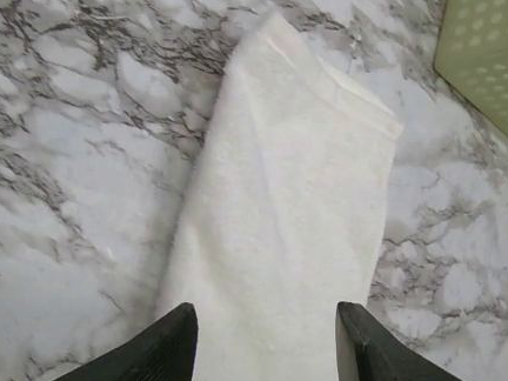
Measured at the fingertips, my distance to the white towel seen at (283,214) is 0.181 m.
